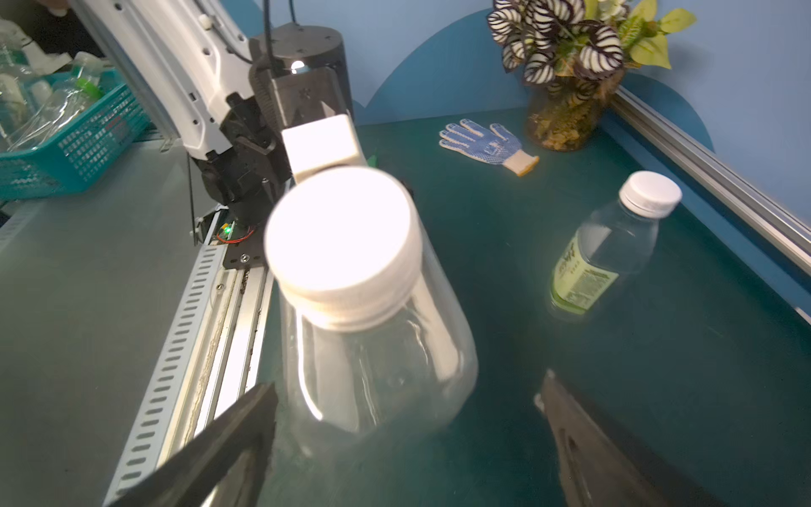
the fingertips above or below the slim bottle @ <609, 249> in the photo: below
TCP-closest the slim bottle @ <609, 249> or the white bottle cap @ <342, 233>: the white bottle cap
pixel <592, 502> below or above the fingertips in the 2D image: below
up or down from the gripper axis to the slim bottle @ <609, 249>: down
